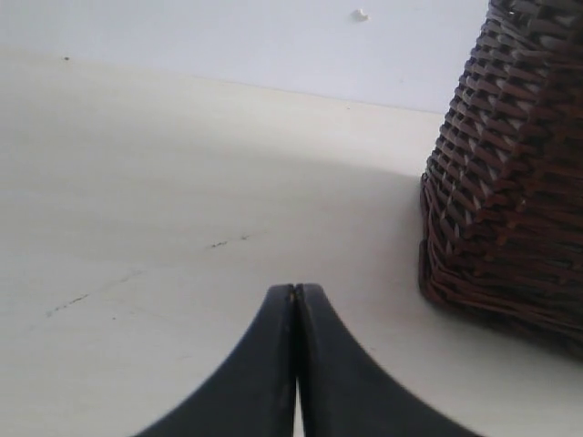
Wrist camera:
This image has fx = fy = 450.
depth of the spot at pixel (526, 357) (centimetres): 34.3
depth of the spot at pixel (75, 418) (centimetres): 24.9
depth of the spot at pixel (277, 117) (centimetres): 60.9
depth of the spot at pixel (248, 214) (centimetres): 42.4
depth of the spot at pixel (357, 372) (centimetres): 7.5
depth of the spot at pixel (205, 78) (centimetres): 67.1
